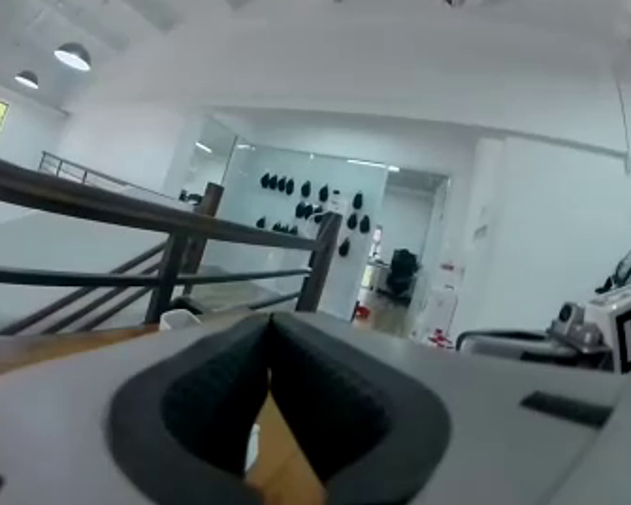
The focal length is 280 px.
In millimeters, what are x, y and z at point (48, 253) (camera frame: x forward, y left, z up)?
(1463, 1802, -125)

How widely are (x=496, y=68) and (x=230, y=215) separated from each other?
410.1 cm

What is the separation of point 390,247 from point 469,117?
3.250 m

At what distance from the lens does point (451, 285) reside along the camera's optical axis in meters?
2.874

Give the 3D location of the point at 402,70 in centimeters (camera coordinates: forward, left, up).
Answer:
(204.0, -79.0, 147.0)

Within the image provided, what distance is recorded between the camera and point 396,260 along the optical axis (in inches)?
202.57

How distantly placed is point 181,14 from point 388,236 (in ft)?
16.185

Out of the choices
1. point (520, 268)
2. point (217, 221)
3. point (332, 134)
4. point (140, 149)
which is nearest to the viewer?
point (217, 221)

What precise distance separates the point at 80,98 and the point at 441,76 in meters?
6.301

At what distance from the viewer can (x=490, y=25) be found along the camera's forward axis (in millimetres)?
1784

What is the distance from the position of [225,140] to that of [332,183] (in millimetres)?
1921

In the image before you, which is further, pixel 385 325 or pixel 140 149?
pixel 385 325

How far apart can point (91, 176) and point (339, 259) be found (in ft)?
13.733

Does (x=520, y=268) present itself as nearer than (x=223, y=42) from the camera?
Yes

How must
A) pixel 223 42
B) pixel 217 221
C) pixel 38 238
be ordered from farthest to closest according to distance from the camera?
pixel 223 42
pixel 38 238
pixel 217 221

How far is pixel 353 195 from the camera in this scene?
4.121 meters

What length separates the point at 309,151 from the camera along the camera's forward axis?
428.2 cm

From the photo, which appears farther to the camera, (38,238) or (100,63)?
(100,63)

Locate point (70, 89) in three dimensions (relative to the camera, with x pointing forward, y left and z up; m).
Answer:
(3.780, 5.010, 3.090)

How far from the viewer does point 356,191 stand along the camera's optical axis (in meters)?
4.113

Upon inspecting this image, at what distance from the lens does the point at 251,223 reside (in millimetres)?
4580

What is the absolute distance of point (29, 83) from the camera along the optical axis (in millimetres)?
2896

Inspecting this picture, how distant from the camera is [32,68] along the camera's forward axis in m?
2.993
